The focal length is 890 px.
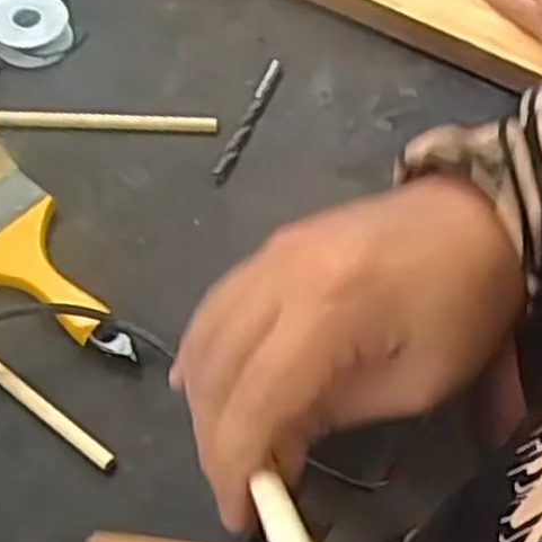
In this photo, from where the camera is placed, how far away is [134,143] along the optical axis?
2.277ft

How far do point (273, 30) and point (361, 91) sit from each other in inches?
3.71

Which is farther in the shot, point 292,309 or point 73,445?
point 73,445

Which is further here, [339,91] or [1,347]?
[339,91]

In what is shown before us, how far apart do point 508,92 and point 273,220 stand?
223mm

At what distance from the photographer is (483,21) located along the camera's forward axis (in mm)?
730

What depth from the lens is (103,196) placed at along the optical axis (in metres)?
0.665

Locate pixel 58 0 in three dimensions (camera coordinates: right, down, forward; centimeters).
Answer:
(-16.8, -21.1, 75.8)

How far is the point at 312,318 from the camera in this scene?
0.264 meters

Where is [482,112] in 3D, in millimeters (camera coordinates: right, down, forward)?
(171, -126, 732)

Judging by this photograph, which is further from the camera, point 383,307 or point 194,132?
point 194,132

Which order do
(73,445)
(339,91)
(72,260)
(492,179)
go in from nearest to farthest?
(492,179)
(73,445)
(72,260)
(339,91)

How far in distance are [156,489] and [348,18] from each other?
42.8 centimetres

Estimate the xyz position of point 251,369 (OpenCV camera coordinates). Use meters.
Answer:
(-0.006, 0.030, 0.270)

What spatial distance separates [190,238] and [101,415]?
0.153 m

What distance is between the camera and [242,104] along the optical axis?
732 mm

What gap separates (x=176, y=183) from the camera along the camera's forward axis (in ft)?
2.213

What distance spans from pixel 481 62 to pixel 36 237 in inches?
14.59

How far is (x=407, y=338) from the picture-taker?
0.271 metres

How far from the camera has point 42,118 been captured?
69.9 centimetres

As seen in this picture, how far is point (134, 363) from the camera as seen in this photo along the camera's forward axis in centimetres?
58.4

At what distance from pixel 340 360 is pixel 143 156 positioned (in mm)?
449

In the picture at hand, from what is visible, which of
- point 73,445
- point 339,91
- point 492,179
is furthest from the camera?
point 339,91
